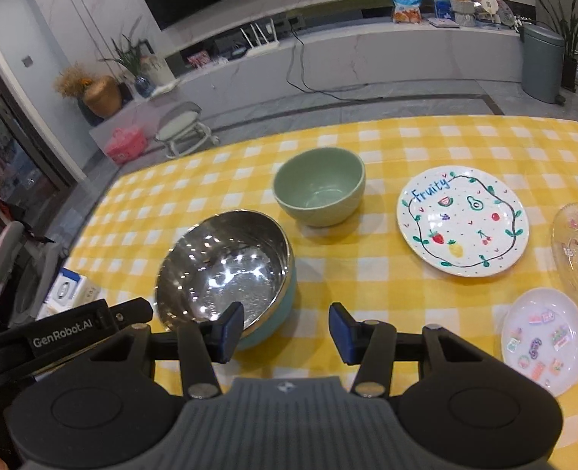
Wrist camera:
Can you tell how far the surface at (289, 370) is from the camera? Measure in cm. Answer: around 22.0 cm
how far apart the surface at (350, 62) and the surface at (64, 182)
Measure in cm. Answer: around 239.2 cm
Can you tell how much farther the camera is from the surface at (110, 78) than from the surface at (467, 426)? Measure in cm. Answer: around 157.5 cm
